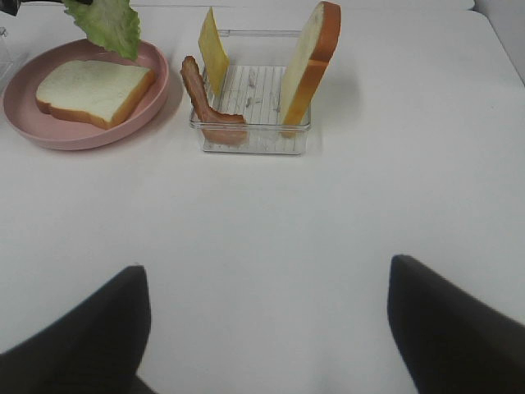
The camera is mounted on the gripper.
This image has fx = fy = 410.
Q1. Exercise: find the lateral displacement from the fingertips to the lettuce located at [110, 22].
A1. 165 mm to the left

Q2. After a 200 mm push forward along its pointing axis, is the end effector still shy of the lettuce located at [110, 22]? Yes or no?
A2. yes

